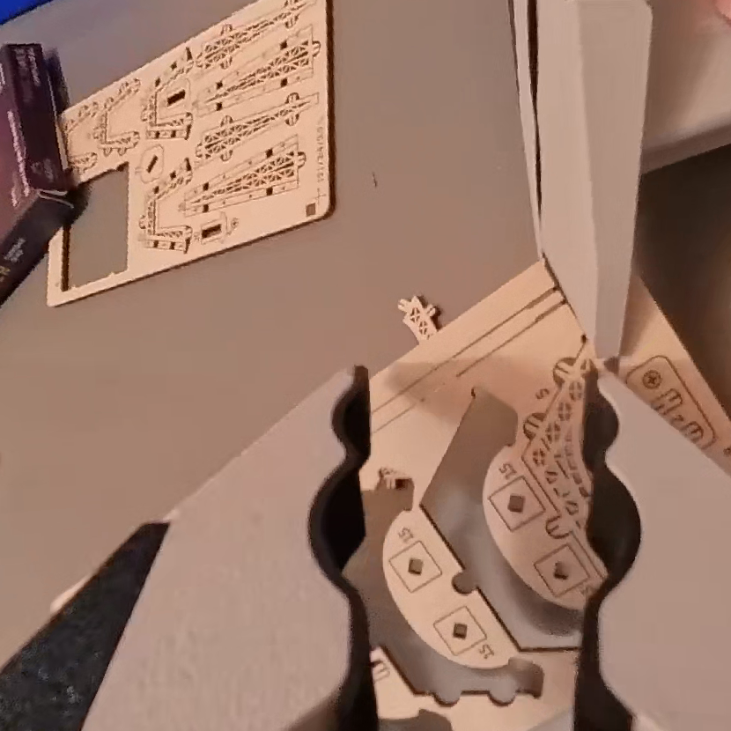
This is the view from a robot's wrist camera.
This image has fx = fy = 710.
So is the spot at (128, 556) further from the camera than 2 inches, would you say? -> yes
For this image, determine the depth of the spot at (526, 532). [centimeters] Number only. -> 15.4
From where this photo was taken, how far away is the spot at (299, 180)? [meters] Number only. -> 0.262
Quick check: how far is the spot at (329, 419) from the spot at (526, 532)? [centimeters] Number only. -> 6.3
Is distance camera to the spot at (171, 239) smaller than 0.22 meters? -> no
